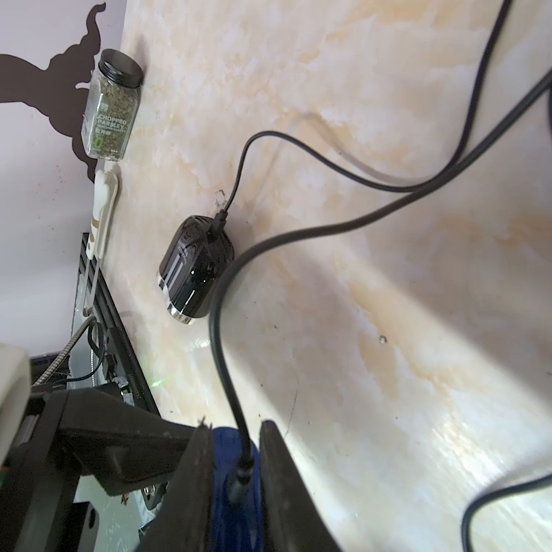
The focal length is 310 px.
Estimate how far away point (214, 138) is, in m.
0.237
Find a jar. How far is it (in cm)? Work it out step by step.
Position in the image: (113, 96)
Endpoints: (87, 100), (136, 110)
Size in pixels = √((136 - 87)² + (110 - 100)²) = 50 px
Physical size ≈ 5.3 cm
Distance from the camera = focal length × physical size / size in pixels = 310 × 5.3 / 50 = 32.9 cm
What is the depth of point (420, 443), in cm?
12.8
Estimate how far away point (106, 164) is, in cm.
44.2
